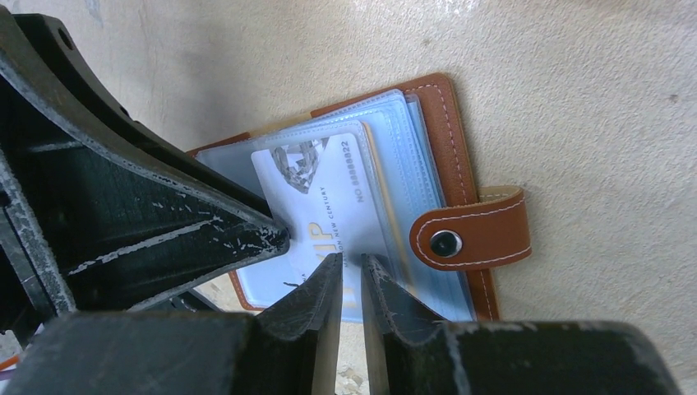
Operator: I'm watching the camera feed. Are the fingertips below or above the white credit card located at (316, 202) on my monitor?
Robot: The fingertips appear below the white credit card located at (316, 202) in the picture.
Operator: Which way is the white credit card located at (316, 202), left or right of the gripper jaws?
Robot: I'm going with left.
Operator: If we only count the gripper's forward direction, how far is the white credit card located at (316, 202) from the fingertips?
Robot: 2.1 centimeters forward.
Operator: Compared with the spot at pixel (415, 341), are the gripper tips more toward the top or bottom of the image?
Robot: The gripper tips are nearer the top of the image than the spot at pixel (415, 341).
